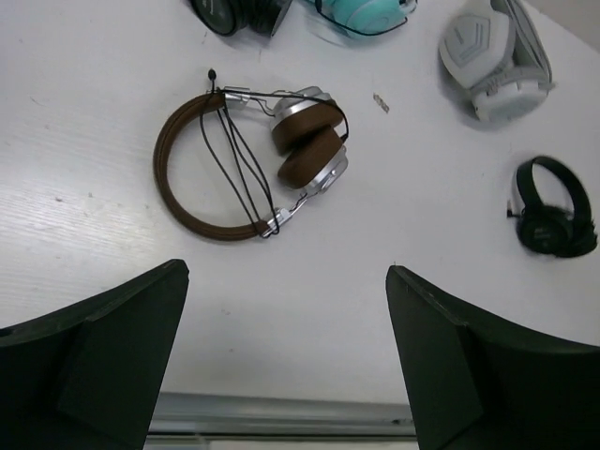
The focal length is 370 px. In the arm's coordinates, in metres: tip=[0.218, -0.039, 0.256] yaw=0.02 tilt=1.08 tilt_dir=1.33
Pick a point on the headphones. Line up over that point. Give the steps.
Headphones: at (307, 150)
Where the gripper would land: (189, 274)
Error right in the image ≈ 0.097 m
Error up in the image ≈ 0.122 m
Image right, in the arm's axes = (cos(yaw), sin(yaw)) = (cos(0.02), sin(0.02)) = (1.000, 0.020)
Image up, in the arm's axes = (-sin(yaw), cos(yaw)) = (-0.020, 1.000)
Move = error right × image right + error up × image up = 0.097 × (1.000, 0.020) + 0.122 × (-0.020, 1.000) = (0.095, 0.124) m
Target = tip + move = (0.218, -0.039) + (0.095, 0.124) = (0.313, 0.085) m
Length of the move = √(0.095² + 0.124²) = 0.156 m
Lined up before the move (within 0.02 m)? 0.156 ≥ 0.02, so no
